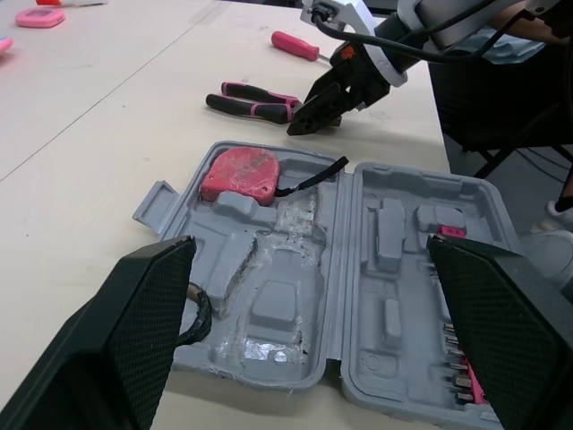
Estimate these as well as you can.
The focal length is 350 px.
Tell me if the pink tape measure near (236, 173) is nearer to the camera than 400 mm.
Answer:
Yes
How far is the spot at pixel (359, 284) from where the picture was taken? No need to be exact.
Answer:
229 mm
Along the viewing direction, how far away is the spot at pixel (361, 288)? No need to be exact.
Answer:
230 mm
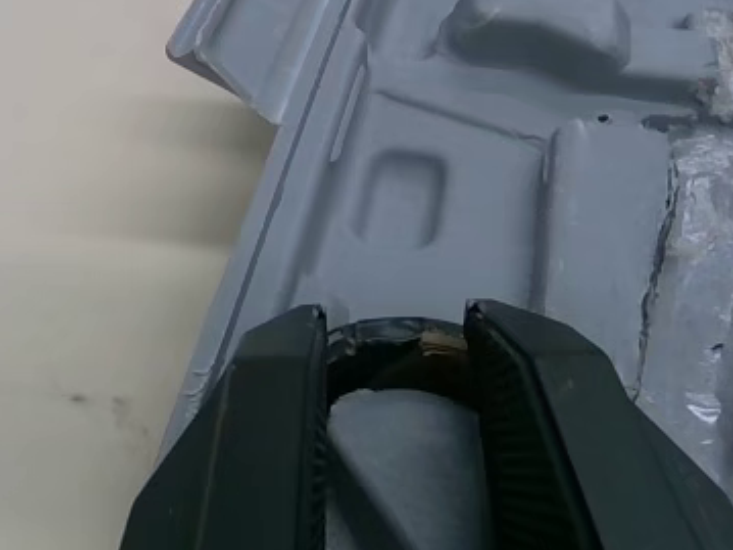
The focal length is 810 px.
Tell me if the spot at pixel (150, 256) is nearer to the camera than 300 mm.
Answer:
Yes
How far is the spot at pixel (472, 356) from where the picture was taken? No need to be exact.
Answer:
102 mm
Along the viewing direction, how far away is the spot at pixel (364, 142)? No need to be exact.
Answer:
142 mm
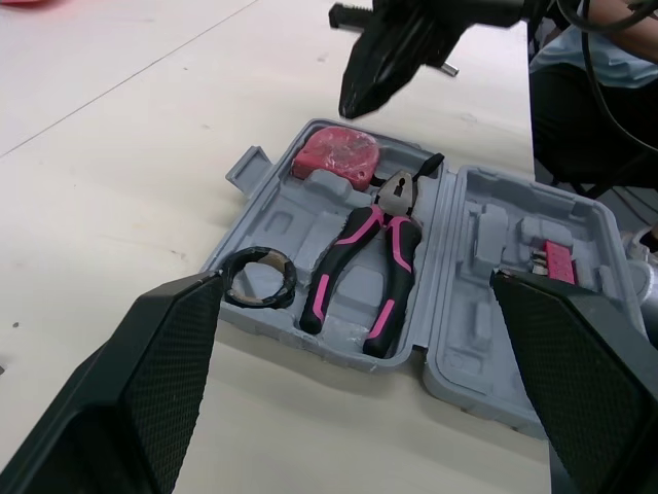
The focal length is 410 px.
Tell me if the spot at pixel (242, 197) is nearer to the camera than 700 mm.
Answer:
Yes
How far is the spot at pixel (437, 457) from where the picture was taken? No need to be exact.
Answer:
190 mm
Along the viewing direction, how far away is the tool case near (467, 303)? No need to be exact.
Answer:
242 mm
